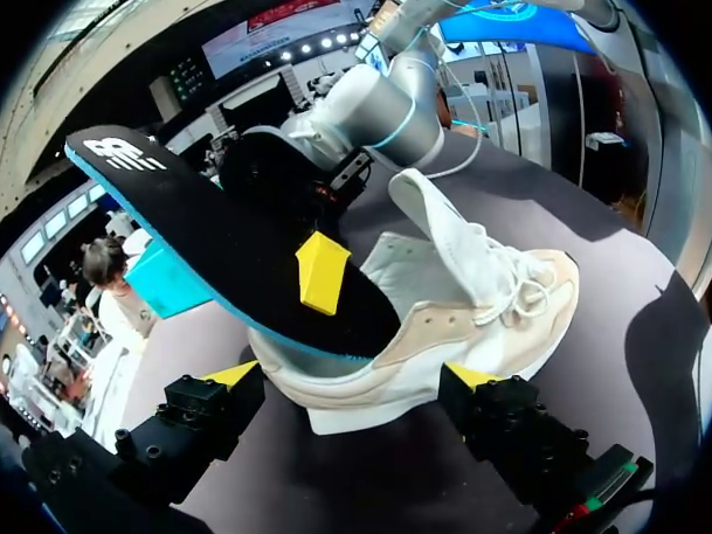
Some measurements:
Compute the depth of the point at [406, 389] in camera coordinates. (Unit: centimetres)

around 13.6 centimetres

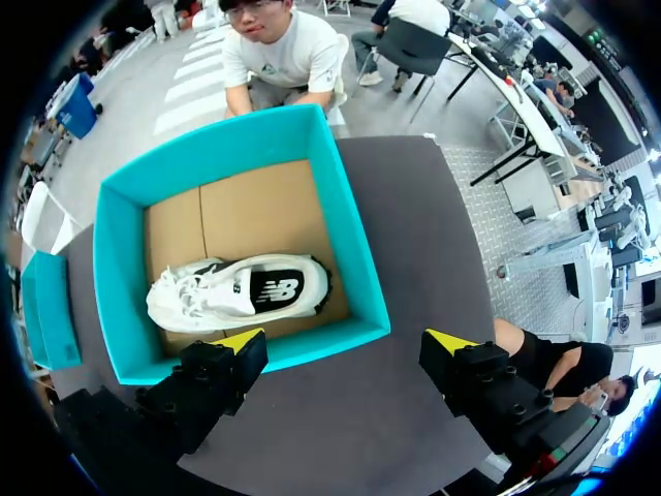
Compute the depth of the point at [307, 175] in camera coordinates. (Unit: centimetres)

around 36.1 centimetres

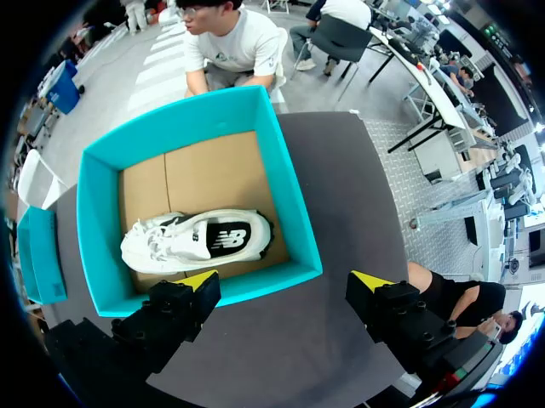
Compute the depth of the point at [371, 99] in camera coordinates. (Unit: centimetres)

around 160.4 centimetres

